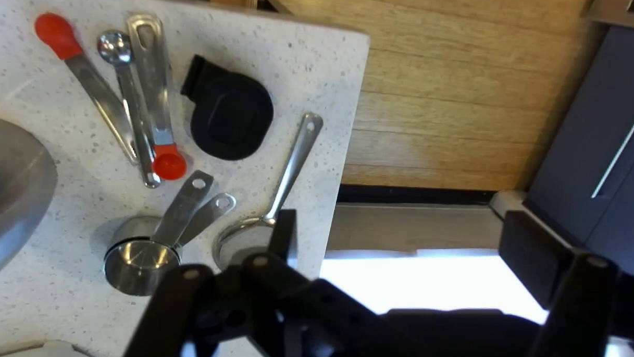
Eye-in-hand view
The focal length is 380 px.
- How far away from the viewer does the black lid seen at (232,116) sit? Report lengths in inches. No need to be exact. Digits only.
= 11
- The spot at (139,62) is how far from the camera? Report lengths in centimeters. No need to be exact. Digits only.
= 25
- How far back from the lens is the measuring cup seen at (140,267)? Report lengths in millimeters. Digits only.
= 304
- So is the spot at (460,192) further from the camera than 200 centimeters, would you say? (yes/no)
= No.
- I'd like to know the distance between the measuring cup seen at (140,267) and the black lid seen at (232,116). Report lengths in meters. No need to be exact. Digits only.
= 0.14
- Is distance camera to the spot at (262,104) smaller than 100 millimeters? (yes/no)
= No.
